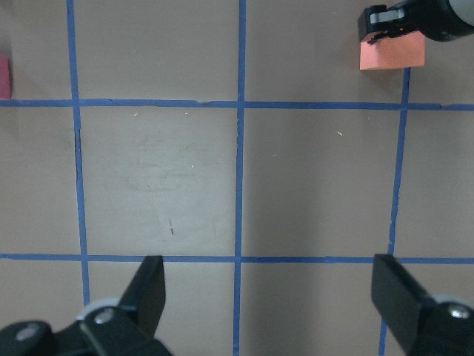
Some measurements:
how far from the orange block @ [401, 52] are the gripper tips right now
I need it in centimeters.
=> 38.7
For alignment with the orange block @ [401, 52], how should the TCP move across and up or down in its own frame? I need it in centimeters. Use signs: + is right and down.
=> 18.0, -13.5
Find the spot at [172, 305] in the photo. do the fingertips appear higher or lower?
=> higher
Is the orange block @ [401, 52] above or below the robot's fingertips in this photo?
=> above
